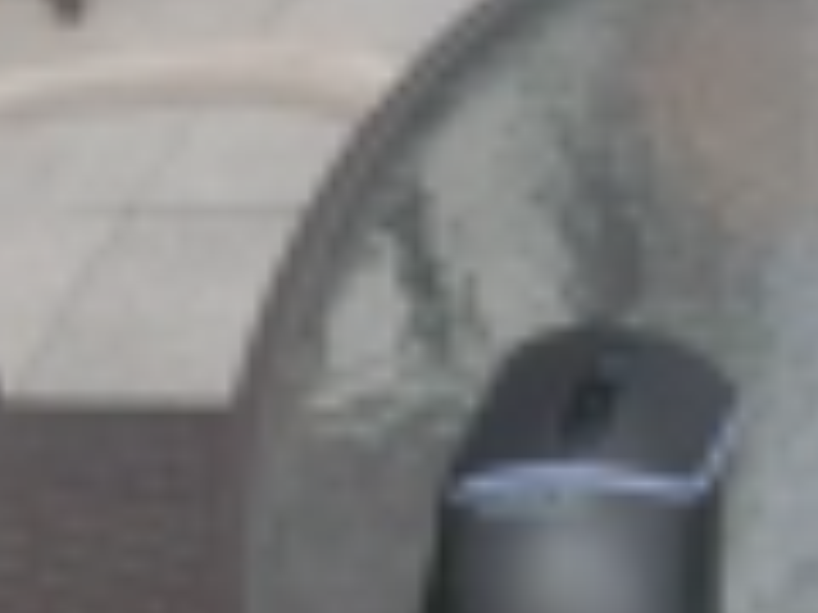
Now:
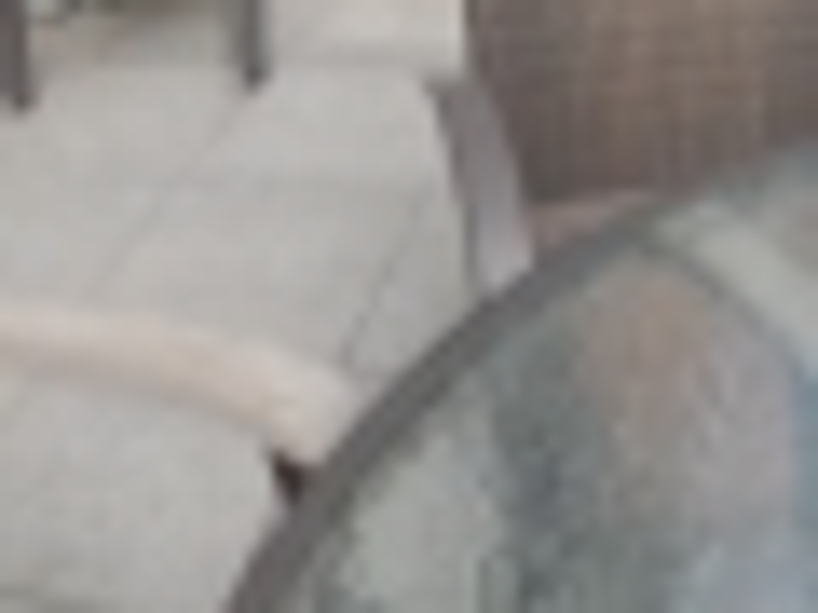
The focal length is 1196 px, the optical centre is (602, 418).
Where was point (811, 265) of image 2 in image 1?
out of view
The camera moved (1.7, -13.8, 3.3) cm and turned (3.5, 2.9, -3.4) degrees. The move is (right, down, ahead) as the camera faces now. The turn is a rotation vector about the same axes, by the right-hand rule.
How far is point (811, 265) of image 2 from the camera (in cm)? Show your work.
In image 1: out of view, so can't triangulate
Depth by eye ≈ 51.9 cm
